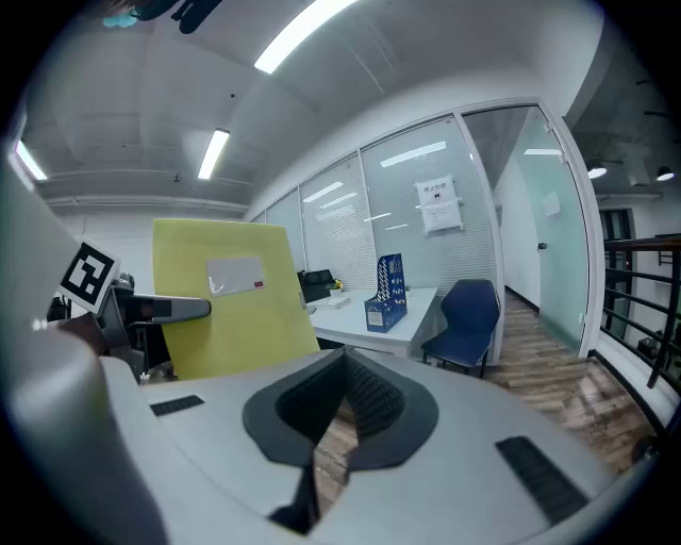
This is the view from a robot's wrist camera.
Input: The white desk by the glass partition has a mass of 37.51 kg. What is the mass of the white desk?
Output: The white desk has a mass of 37.51 kg.
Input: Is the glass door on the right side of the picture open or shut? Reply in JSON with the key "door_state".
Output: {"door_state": "open"}
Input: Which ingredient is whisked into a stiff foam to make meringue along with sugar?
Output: Egg whites
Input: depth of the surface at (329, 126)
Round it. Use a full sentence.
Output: In camera coordinates, the surface at (329, 126) has a depth of 1.8 m.
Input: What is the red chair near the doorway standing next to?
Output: The chair is blue, not red; it's beside a white desk.
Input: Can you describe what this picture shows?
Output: A wide-angle view from a gripper in an office shows a yellow folder-like object held by another gripper at left, with a white desk, a chair and glass partitions behind.
